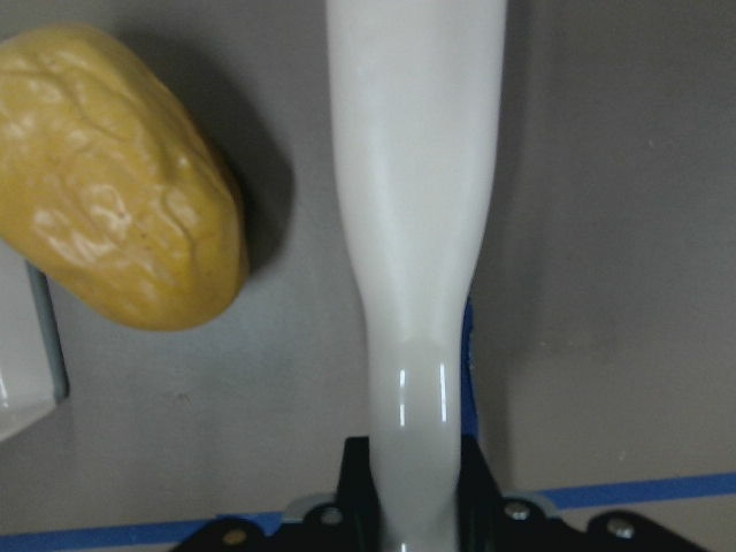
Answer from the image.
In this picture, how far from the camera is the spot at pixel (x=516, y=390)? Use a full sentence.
The spot at pixel (x=516, y=390) is at a depth of 20.5 centimeters.
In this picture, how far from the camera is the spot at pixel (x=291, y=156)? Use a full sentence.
The spot at pixel (x=291, y=156) is at a depth of 18.4 centimeters.
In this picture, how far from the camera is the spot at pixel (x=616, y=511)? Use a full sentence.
The spot at pixel (x=616, y=511) is at a depth of 10.9 centimeters.
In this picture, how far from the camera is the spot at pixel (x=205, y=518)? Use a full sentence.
The spot at pixel (x=205, y=518) is at a depth of 21.5 centimeters.
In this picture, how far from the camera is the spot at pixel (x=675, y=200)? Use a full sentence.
The spot at pixel (x=675, y=200) is at a depth of 19.0 centimeters.
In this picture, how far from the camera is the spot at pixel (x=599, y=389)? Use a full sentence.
The spot at pixel (x=599, y=389) is at a depth of 20.5 centimeters.
